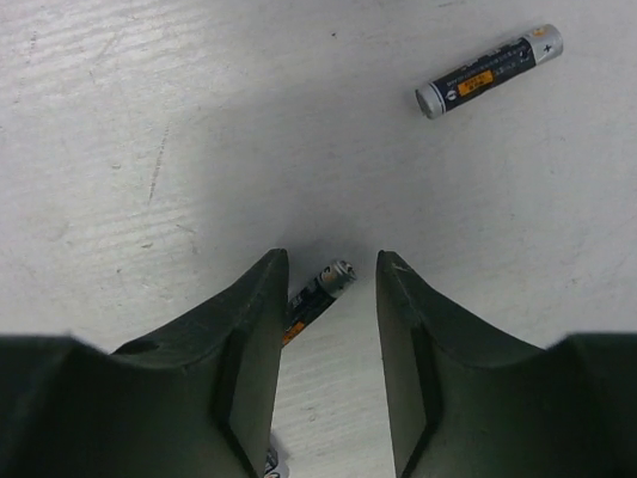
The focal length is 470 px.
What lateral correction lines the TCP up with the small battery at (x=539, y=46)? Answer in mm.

58 mm to the right

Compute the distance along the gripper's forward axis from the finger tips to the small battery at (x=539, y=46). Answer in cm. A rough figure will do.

~3 cm

